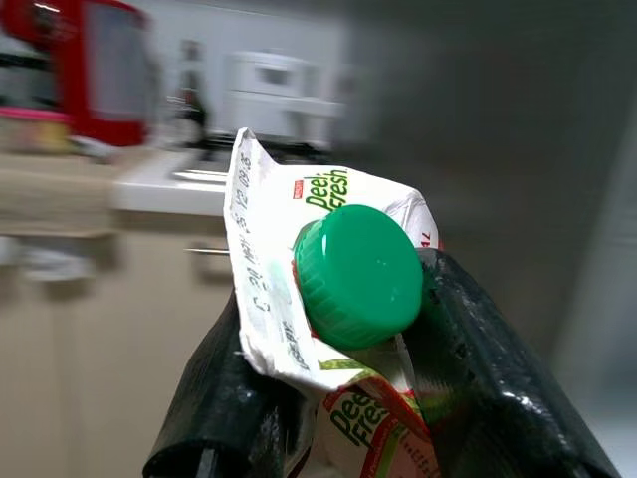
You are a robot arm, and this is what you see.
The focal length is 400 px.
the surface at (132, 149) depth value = 84.8 cm
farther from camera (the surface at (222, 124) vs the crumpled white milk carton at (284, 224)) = The surface at (222, 124)
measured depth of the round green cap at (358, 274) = 7.5 cm
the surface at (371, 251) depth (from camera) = 7.8 cm
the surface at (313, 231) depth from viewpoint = 8.0 cm
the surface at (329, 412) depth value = 9.1 cm
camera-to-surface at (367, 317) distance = 7.1 cm
